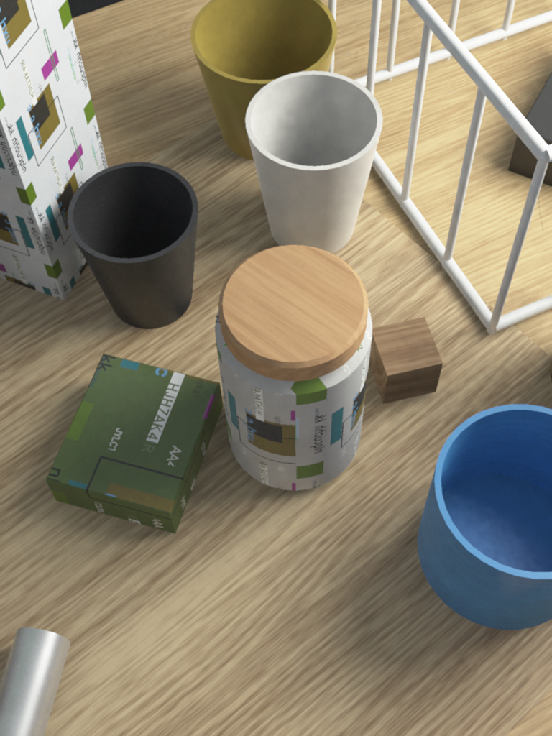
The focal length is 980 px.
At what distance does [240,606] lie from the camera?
50.3cm

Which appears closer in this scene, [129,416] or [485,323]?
[129,416]

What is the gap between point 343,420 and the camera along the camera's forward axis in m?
0.479

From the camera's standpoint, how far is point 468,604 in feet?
1.579

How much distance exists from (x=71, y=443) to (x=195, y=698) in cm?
14.6

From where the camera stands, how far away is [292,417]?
1.507 ft

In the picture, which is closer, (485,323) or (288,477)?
(288,477)

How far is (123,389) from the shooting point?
0.539 m

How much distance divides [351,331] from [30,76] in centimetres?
20.8

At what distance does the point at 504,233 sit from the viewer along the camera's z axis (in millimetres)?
627

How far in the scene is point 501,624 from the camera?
0.488m

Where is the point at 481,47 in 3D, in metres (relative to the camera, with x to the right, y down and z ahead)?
(0.149, -0.233, 0.716)

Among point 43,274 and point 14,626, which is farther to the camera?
point 43,274

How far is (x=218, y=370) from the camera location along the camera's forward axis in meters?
0.577

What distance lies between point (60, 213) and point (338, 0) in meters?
0.315

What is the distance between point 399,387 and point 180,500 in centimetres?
13.8

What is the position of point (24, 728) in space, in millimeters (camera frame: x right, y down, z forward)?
(-116, 165, 451)
